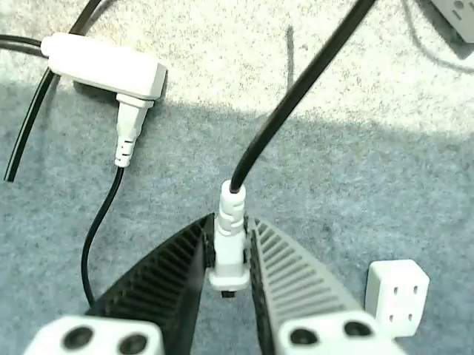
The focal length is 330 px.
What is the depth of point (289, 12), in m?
0.178
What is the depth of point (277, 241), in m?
0.115
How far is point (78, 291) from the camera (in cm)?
20.6
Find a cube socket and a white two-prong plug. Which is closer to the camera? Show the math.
Cube socket: at (398, 291), depth: about 19.9 cm
White two-prong plug: at (227, 259), depth: about 12.5 cm
Depths: 12.5 < 19.9
Closer: white two-prong plug
